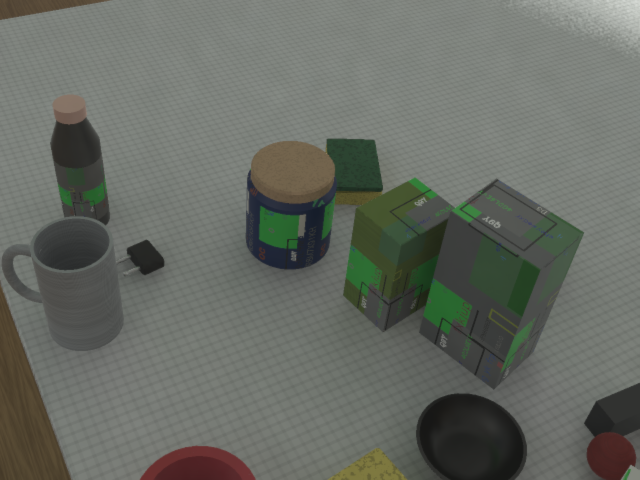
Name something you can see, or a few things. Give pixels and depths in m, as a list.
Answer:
- bowl [470, 439]: 0.712 m
- box [497, 280]: 0.683 m

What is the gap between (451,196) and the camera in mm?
949

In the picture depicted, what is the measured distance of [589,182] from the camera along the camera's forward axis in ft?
3.24

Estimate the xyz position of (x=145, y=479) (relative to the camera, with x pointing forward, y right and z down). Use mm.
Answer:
(613, -131, 180)

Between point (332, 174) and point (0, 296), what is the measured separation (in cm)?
111.4

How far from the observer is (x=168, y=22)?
3.852 feet

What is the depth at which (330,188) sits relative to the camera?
31.36 inches

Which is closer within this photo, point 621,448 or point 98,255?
point 621,448

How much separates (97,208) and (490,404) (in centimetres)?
43.9

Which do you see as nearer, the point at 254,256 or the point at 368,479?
the point at 368,479

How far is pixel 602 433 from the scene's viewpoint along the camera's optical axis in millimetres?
696

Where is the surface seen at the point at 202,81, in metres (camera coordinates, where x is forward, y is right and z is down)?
(1.075, -0.155, -0.209)

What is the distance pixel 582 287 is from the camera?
860mm

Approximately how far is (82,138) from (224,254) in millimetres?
184

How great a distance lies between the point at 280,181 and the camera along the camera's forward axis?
2.557 ft

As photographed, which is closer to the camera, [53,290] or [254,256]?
[53,290]

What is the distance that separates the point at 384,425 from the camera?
2.361 ft

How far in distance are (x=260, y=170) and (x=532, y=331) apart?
0.971 ft
